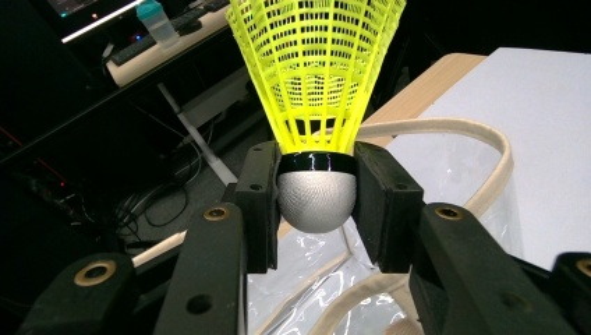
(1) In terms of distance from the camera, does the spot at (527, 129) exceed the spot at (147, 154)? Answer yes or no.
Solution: No.
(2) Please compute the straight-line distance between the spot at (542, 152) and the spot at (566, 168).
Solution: 3.2 cm.
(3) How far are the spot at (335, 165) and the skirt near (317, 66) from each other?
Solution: 2.8 cm.
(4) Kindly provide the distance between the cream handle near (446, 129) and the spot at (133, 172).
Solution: 171.4 cm.
